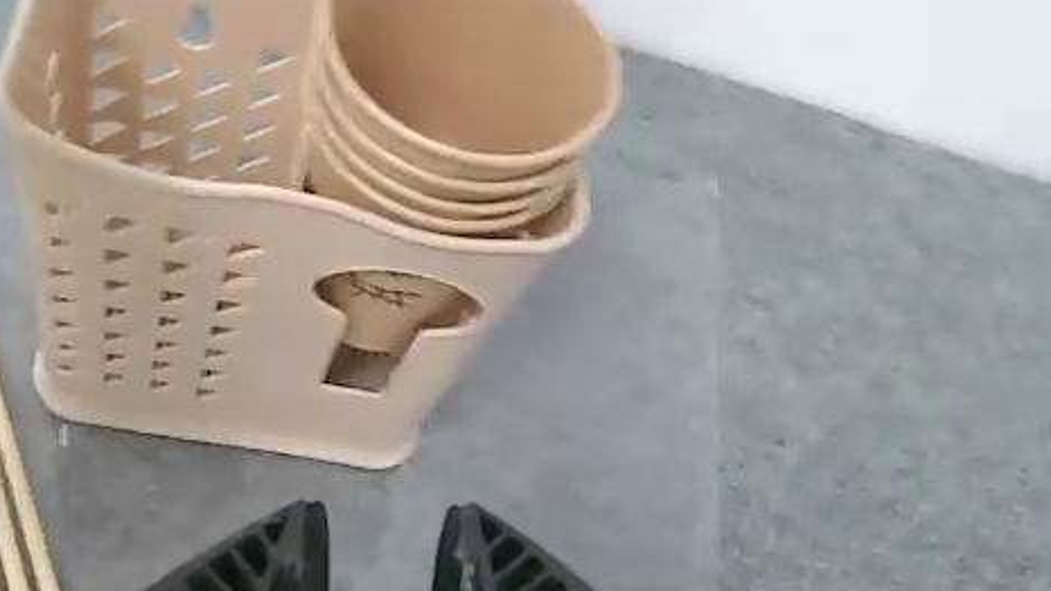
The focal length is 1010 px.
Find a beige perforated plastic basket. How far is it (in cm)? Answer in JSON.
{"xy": [147, 84], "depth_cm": 30.9}
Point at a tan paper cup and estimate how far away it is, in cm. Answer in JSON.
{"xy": [458, 53], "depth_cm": 28.6}
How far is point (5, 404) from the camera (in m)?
0.36
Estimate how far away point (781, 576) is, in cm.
41.9
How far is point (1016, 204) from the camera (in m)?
0.58
